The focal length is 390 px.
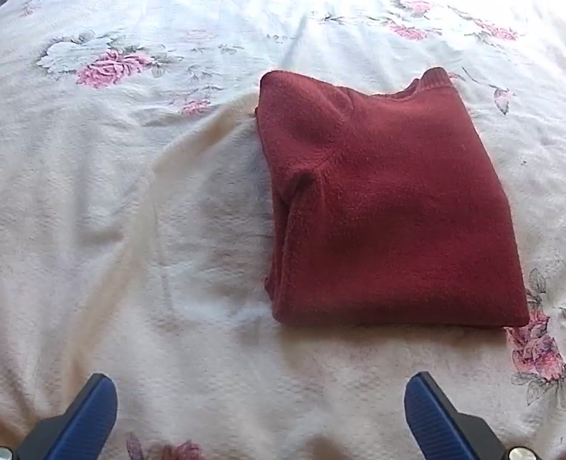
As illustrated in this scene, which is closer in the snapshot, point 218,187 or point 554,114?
point 218,187

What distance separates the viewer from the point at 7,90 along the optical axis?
45.6 centimetres

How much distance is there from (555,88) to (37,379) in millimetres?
948

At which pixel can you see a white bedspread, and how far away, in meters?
(5,240), 0.299 meters

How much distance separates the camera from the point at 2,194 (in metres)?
0.330

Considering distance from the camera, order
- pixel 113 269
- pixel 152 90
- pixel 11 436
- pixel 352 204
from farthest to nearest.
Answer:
1. pixel 152 90
2. pixel 352 204
3. pixel 113 269
4. pixel 11 436

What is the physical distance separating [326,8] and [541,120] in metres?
0.486

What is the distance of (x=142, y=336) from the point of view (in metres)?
0.264

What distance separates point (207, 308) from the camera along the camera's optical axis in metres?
0.284

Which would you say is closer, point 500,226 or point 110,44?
point 500,226

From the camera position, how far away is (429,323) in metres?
0.296

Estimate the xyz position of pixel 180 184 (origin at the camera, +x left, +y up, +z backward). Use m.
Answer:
(0.095, 0.044, -0.358)

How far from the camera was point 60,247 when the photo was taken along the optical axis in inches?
11.76

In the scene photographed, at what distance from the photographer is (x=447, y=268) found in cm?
30.6

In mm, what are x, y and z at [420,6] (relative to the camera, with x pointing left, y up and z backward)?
(-349, 571, -829)

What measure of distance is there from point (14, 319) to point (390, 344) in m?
0.300

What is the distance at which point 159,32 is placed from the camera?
0.601 m

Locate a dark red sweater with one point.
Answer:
[386, 208]

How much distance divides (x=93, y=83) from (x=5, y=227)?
25.6 cm
